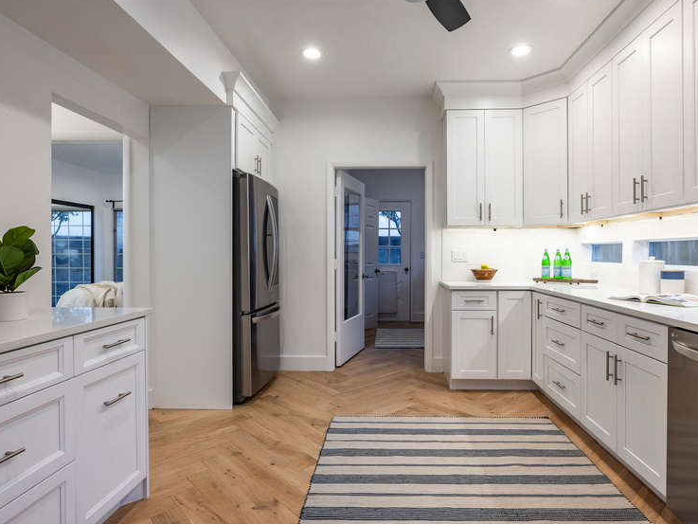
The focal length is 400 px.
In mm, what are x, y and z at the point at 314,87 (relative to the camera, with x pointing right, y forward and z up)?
(-296, 3697, 1594)

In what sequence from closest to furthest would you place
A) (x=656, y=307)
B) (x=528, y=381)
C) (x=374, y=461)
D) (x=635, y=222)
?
1. (x=656, y=307)
2. (x=374, y=461)
3. (x=635, y=222)
4. (x=528, y=381)

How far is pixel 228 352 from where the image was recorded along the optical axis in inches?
121

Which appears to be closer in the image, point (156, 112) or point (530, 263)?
point (156, 112)

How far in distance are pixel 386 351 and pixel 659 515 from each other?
10.6 feet

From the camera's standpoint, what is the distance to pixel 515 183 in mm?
3480

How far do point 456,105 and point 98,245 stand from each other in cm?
542

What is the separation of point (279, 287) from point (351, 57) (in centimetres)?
213

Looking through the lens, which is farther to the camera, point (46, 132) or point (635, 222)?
point (635, 222)

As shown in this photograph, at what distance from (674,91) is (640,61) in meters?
0.41

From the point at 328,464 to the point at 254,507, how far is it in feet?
1.52

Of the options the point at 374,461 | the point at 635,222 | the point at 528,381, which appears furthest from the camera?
the point at 528,381

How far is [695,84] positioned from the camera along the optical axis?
1.81 meters

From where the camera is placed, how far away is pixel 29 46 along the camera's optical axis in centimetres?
204

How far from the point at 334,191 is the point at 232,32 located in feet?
5.41

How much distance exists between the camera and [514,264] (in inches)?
149

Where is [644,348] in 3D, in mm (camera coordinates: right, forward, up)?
(1367, 1776, -397)

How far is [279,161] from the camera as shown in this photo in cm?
402

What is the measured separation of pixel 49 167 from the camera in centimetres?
216

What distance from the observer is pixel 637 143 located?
2.27 m

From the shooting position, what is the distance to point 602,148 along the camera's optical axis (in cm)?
267

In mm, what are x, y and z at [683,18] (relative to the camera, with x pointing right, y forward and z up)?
(1672, 1889, 1215)

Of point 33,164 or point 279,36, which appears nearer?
point 33,164
